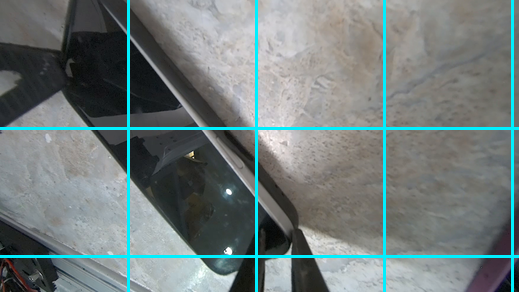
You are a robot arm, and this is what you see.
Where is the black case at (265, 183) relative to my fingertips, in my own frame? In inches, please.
left: 0.1 in; up: 0.9 in; forward: 0.5 in

